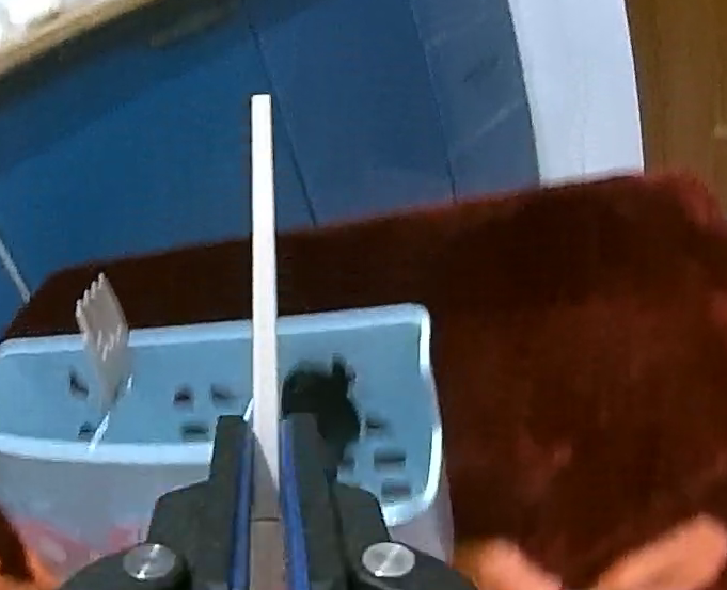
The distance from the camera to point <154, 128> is 0.812 metres.
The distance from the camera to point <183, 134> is 0.849 metres.
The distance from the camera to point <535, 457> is 0.288 metres.
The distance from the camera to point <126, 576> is 0.073 metres.
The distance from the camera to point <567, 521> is 0.266 metres.
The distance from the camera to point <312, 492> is 0.097 metres.
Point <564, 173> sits 1.627 metres from the camera.
